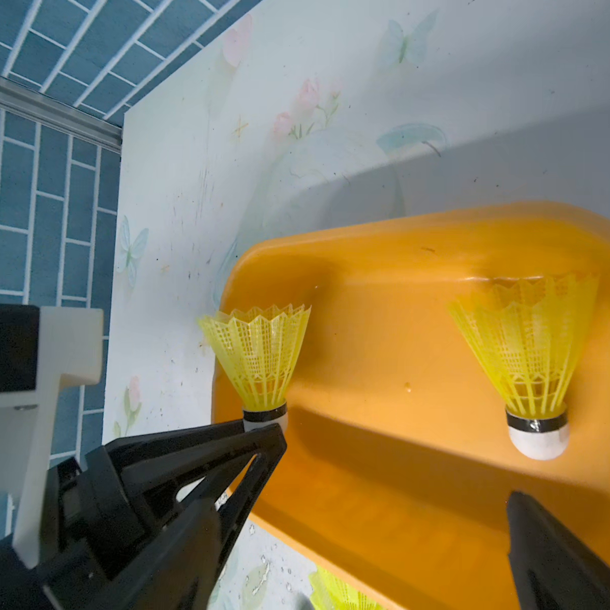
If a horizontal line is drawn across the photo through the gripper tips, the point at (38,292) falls above it.
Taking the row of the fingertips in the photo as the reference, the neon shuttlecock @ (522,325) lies above it.
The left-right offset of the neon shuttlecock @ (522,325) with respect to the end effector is 7.2 centimetres right.
